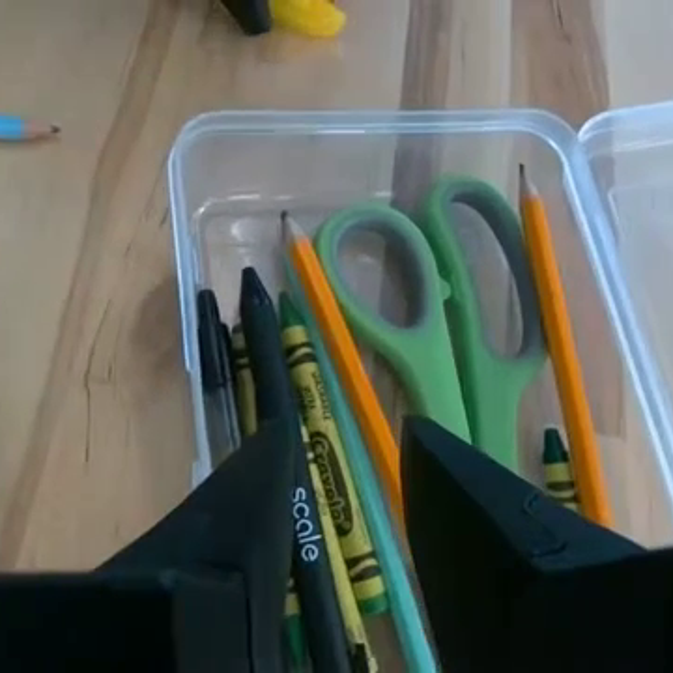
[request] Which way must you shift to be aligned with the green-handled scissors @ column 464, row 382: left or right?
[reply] right
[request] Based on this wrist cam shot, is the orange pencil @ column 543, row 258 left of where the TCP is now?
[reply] No.
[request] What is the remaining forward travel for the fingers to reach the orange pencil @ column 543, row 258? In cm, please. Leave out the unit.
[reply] 9.6
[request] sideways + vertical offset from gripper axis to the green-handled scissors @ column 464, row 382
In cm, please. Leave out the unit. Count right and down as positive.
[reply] 4.4, 2.1
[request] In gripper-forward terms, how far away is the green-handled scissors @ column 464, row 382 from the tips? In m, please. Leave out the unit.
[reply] 0.073
